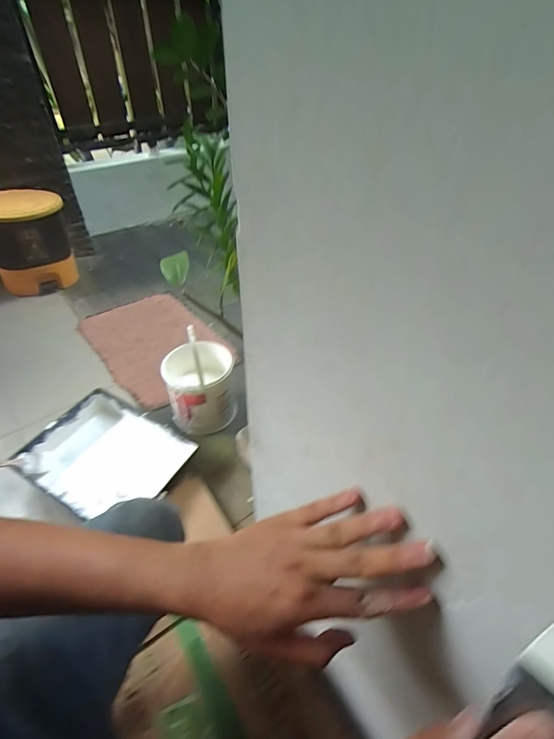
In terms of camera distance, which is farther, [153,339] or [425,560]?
[153,339]

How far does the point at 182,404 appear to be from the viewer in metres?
0.965

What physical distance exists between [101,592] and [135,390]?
90.2 cm

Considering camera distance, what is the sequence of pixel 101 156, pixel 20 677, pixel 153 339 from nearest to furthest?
pixel 20 677, pixel 153 339, pixel 101 156

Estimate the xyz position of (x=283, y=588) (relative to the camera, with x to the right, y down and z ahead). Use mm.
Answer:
(4, 146, 247)

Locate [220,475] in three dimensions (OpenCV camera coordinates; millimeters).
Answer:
(-146, 273, 951)

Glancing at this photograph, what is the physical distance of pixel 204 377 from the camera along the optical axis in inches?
42.74

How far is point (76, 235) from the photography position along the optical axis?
5.731ft

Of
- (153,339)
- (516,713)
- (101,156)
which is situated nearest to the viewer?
(516,713)

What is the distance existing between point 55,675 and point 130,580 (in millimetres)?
256

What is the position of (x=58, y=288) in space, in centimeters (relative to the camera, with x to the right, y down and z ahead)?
(-92.2, -34.3, 156.7)

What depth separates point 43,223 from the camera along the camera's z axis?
55.59 inches

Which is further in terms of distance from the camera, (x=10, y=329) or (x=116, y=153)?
(x=116, y=153)

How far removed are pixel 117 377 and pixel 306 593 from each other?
110.4cm

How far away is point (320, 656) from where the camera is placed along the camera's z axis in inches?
9.93

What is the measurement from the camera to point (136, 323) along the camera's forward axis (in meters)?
1.414

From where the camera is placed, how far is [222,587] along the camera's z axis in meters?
0.265

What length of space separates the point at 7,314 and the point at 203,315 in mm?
774

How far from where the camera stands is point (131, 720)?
597 mm

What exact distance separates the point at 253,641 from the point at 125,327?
1.324 metres

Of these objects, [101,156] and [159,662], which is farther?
[101,156]

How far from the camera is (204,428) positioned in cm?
101.8

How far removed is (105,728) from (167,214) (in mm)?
2098
